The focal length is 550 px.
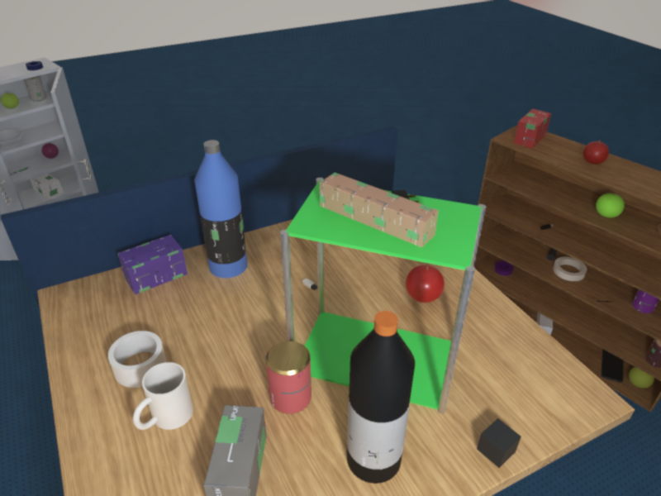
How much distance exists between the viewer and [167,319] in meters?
1.136

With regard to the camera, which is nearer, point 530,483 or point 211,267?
point 211,267

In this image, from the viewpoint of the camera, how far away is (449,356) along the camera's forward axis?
87.1 cm

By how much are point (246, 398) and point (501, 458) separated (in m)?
0.436

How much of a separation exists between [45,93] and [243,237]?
67.19 inches

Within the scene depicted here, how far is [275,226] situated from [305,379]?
1.874 ft

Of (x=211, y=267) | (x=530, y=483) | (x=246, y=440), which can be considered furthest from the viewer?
(x=530, y=483)

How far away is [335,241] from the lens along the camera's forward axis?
814 millimetres

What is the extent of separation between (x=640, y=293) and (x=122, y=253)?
1.544 meters

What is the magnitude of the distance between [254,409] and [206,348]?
246 millimetres

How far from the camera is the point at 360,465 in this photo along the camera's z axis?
83.4cm

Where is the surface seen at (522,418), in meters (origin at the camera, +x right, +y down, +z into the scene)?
(0.330, 0.293, 0.947)

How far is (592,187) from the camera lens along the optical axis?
1.831m

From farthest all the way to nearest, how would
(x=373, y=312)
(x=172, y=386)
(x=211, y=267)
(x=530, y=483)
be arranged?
1. (x=530, y=483)
2. (x=211, y=267)
3. (x=373, y=312)
4. (x=172, y=386)

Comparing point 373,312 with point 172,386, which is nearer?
point 172,386

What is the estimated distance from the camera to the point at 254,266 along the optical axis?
1.274 meters

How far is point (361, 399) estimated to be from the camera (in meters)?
0.744

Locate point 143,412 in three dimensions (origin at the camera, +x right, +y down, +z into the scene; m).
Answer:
(-0.325, 0.285, 0.955)

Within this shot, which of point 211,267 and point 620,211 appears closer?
point 211,267

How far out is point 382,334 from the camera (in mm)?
696

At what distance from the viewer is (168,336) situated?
1097mm

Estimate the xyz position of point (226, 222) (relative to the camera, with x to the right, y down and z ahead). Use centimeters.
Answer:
(-21.7, -5.3, 115.4)

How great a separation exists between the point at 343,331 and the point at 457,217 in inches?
14.33
